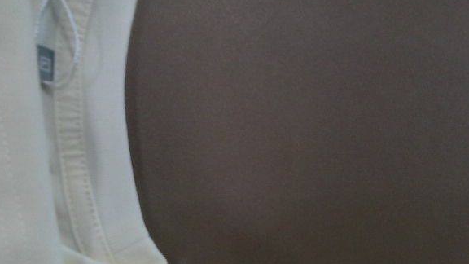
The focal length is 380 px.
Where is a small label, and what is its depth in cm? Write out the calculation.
Location: (45, 53)
Edges: (45, 46), (47, 80)
Size in the image = √((47 - 45)² + (80 - 46)²) = 34 px
Physical size ≈ 1.4 cm
Distance from the camera = focal length × physical size / size in the image = 380 × 1.4 / 34 = 15.6 cm
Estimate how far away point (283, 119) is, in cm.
18.7
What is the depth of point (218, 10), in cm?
17.8
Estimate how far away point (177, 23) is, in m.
0.173
